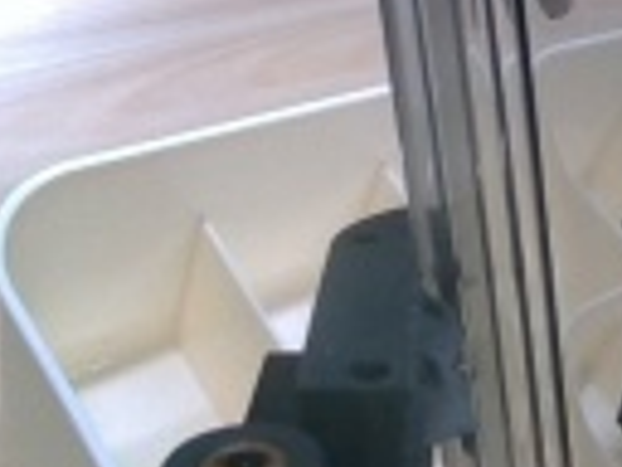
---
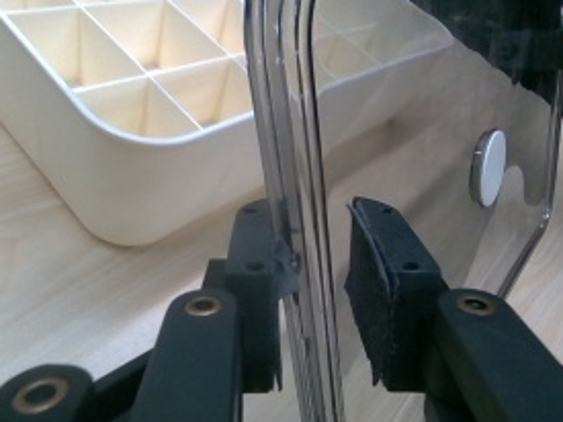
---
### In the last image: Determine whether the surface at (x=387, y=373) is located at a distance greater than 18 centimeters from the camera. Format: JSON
{"answer": false}

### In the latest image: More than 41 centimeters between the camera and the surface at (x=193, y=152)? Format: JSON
{"answer": false}

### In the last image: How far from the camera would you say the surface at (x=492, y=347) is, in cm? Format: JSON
{"answer_cm": 6.2}

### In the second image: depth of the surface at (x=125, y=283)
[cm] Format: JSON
{"answer_cm": 20.1}

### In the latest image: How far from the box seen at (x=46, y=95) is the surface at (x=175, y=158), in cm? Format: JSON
{"answer_cm": 5.5}

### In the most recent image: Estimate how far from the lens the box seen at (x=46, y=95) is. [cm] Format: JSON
{"answer_cm": 16.8}

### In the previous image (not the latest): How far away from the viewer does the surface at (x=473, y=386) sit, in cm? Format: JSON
{"answer_cm": 8.9}

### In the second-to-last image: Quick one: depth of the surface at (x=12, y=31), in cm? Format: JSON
{"answer_cm": 35.9}

